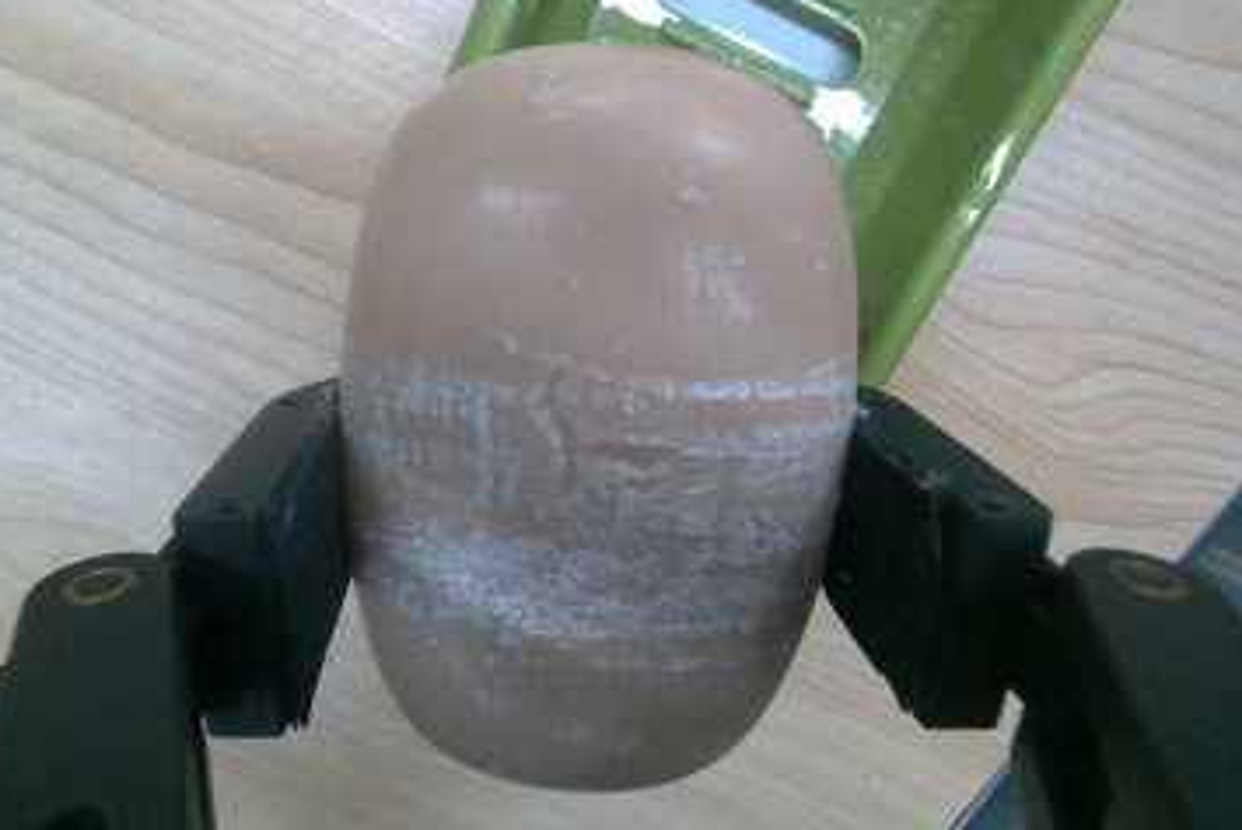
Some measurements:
> Assuming x increases rightward, does the green dish at pixel (925,71) have a larger x-coordinate than the image's centre pixel?
yes
> If this photo were rotated 180 degrees, would the green dish at pixel (925,71) end up left of centre?
yes
